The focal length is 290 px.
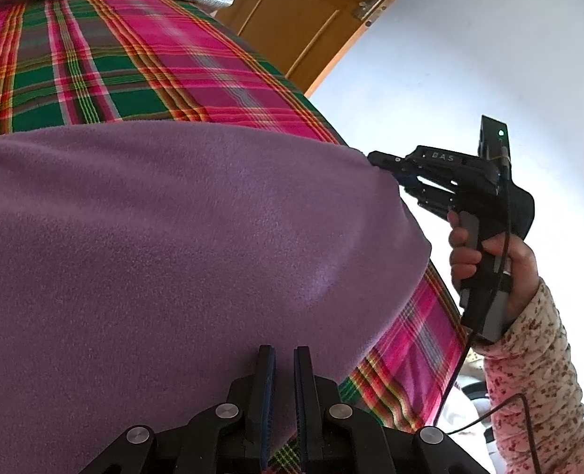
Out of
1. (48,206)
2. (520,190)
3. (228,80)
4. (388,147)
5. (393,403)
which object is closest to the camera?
(48,206)

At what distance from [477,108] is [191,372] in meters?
1.231

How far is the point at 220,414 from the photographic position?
6.8 centimetres

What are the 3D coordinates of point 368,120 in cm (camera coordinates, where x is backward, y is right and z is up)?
(-120.1, 33.9, 53.3)

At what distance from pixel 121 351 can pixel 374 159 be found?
0.281 meters

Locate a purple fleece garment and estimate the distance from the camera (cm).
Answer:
(124,247), 10.6 cm

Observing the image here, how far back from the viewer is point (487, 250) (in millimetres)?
213

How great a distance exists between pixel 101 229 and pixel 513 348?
0.989 feet

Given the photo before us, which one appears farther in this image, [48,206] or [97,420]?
[48,206]

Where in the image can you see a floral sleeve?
[538,378]

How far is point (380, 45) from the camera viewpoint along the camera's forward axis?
40.75 inches

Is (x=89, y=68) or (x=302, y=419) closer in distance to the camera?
(x=302, y=419)

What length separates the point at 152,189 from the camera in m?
0.129

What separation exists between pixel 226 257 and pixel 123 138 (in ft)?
0.288

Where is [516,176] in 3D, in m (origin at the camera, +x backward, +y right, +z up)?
(-0.864, 0.863, 0.271)

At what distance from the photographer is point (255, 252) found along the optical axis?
14.4 cm

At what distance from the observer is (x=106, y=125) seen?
4.99 inches

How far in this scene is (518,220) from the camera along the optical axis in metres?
0.192

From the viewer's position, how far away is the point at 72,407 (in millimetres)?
67
